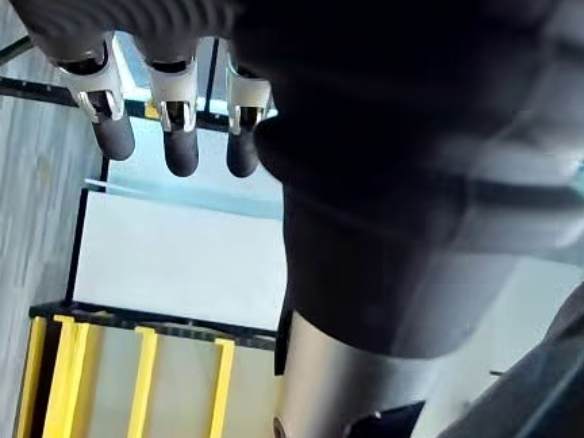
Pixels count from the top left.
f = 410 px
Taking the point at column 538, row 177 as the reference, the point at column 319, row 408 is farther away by 3.6 cm.
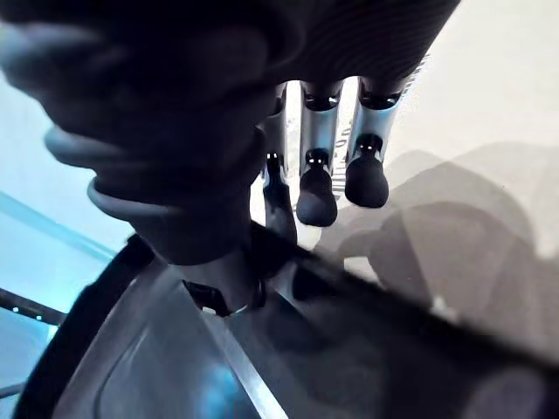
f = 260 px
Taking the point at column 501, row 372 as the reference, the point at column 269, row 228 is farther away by 6.6 cm.
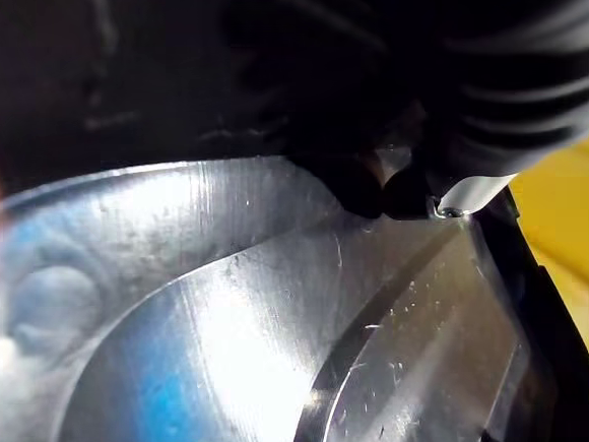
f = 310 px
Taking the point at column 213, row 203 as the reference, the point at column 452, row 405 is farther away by 3.8 cm.
